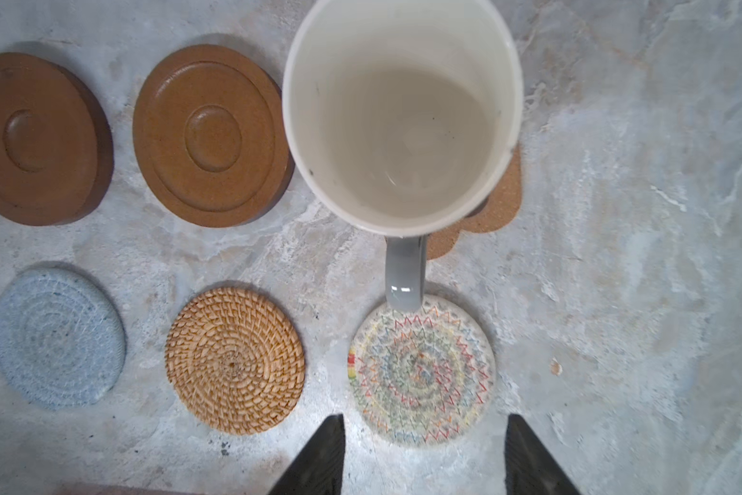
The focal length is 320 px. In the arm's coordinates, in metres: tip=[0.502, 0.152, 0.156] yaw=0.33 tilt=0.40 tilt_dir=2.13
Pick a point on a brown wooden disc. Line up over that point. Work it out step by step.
Brown wooden disc: at (211, 149)
Where the gripper would land: (430, 312)
Offset right in the image ~ -0.149 m
Offset up in the image ~ 0.104 m
Image right, in the arm's axes = (cos(yaw), sin(yaw)) = (cos(0.33), sin(0.33)) = (0.946, 0.324)
Image up, in the arm's axes = (-sin(yaw), cos(yaw)) = (-0.324, 0.946)
Move = offset right * image right + offset up * image up = -0.149 * (0.946, 0.324) + 0.104 * (-0.324, 0.946) = (-0.175, 0.050) m
Target = tip + move = (0.502, 0.152) + (-0.175, 0.050) = (0.327, 0.202) m
Distance to move = sqrt((-0.175)**2 + 0.050**2) = 0.182 m
Lined up before moving (within 0.02 m)? 0.182 >= 0.02, so no
